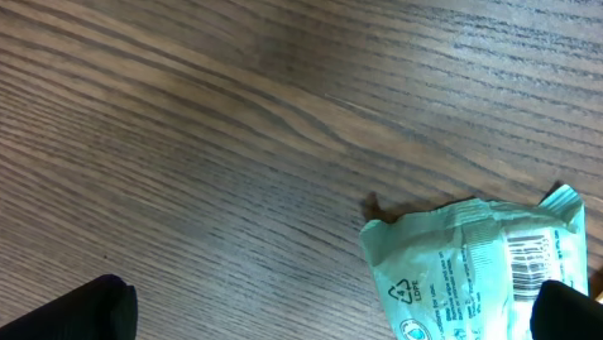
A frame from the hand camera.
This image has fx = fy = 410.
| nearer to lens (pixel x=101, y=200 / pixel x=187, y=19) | pixel x=187, y=19 |
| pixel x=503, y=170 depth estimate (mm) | 152 |
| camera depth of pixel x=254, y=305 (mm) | 191 |
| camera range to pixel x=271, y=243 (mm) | 179 |
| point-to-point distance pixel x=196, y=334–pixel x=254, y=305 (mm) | 35 |
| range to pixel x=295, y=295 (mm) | 185 |
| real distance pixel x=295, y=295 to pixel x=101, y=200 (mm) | 96 |
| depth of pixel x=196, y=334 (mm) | 202 |
